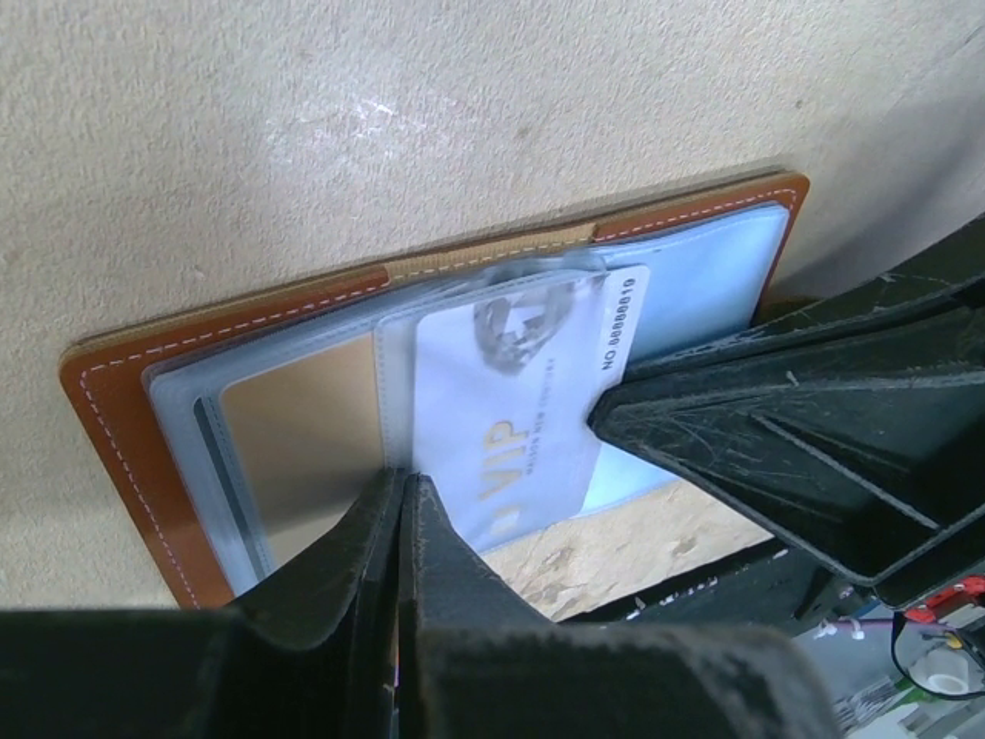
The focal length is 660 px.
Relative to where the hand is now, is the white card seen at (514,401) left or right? Right
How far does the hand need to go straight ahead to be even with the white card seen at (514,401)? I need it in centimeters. 1.6 cm
